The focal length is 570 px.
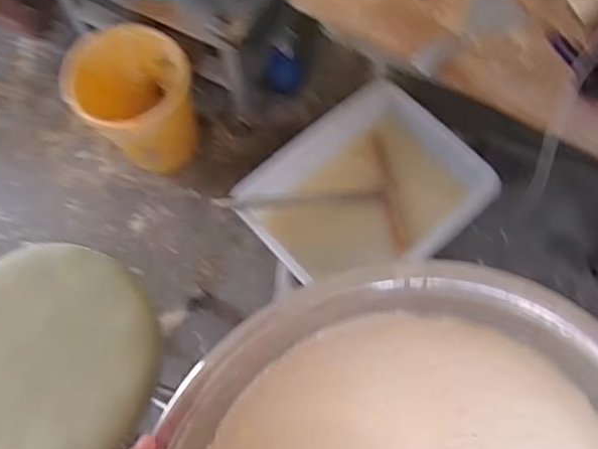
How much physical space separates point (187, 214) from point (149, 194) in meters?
0.11

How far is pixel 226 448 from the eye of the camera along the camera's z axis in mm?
605

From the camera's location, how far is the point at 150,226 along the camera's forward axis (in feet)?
4.37

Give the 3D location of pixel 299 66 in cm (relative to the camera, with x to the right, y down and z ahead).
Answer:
(0.3, -37.6, 136.7)

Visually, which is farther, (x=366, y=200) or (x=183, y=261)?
(x=183, y=261)

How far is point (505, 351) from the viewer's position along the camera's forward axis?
617 mm

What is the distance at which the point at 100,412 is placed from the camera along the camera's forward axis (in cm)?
77.6

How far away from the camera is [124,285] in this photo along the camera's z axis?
0.81m

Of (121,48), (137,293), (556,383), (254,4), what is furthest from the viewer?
(121,48)

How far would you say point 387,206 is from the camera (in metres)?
0.95

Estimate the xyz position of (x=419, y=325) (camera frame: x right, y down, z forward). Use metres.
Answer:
(0.136, 0.114, 0.628)

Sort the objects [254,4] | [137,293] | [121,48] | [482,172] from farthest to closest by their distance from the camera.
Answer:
[121,48]
[254,4]
[482,172]
[137,293]

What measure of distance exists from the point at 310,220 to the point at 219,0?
17.08 inches

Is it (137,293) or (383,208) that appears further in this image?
(383,208)

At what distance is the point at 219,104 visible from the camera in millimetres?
1374

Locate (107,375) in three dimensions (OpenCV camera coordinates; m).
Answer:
(-0.263, 0.207, 0.787)

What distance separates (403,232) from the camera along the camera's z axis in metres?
0.94

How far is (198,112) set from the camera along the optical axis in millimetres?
1363

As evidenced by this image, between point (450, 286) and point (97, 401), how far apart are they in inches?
20.10

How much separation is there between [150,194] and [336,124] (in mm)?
581

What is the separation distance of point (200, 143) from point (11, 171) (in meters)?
0.44

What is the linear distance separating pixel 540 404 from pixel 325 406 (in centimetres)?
23.6

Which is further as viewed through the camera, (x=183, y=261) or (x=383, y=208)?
(x=183, y=261)
